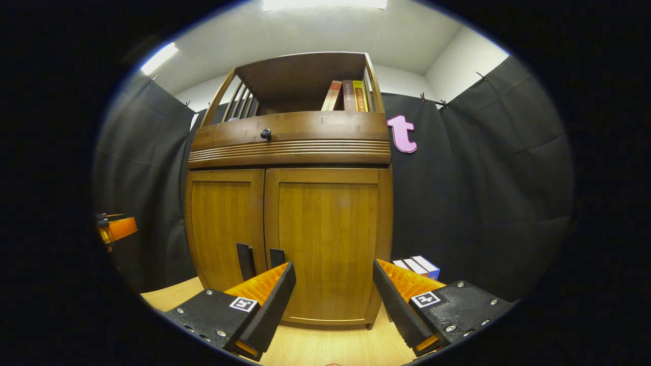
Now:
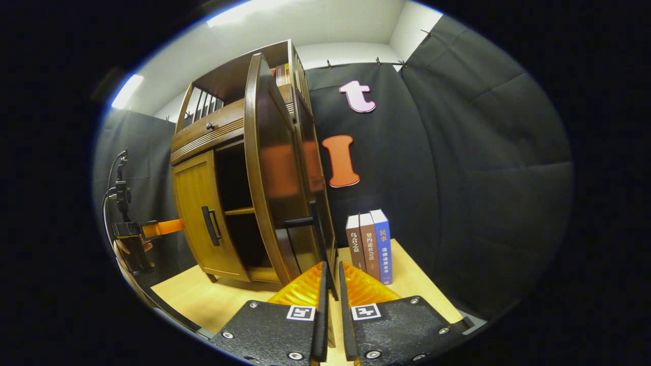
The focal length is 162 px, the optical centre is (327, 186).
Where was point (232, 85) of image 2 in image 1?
[278, 86]
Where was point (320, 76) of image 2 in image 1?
hidden
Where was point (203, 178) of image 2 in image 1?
[239, 202]
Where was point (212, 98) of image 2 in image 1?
[249, 95]
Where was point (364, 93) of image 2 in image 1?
[408, 132]
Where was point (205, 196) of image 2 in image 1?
[238, 227]
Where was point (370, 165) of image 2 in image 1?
[402, 207]
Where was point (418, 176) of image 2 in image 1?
[441, 222]
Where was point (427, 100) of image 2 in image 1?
[463, 150]
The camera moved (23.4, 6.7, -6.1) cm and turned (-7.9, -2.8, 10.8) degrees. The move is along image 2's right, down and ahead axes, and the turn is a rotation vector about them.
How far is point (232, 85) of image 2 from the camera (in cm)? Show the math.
Match in image 1: (278, 86)
Lens distortion: too large to triangulate
Depth ≈ 68.0 cm
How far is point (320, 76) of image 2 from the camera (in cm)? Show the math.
Match in image 1: hidden, so can't triangulate
Depth ≈ 92.1 cm
